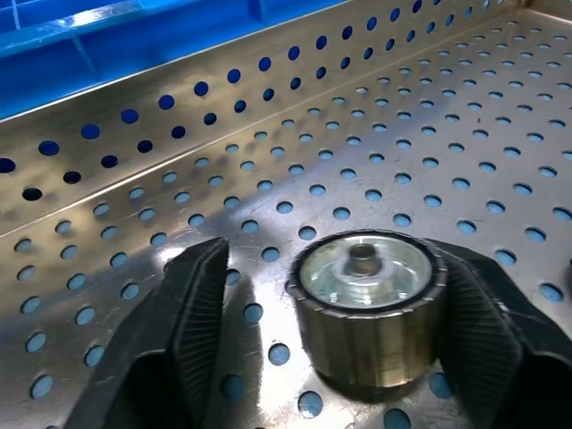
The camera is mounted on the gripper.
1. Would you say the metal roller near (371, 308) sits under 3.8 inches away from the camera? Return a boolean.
true
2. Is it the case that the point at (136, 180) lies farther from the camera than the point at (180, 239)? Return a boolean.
true
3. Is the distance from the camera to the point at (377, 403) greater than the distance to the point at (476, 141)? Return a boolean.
false
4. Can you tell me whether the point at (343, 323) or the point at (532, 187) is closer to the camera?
the point at (343, 323)
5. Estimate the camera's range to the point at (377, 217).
4.9 inches
